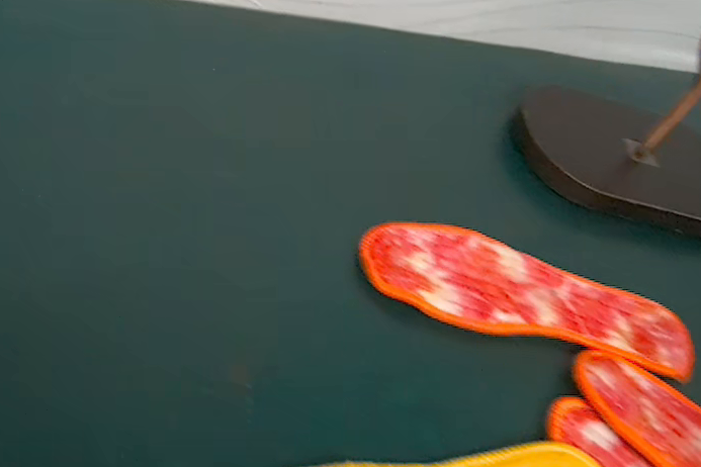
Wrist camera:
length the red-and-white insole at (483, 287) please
It's 23.6 centimetres long.

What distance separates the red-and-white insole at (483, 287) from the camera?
That's 43.6 centimetres.

